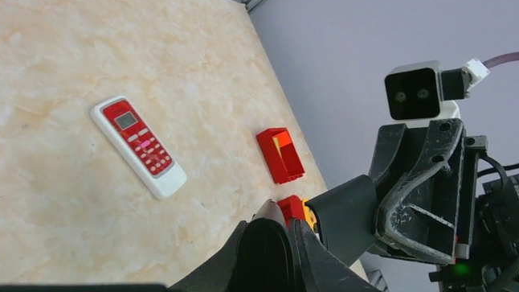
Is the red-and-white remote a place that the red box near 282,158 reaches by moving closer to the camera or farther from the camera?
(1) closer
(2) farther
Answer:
(1)
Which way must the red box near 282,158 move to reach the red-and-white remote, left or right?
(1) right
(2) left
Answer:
(2)
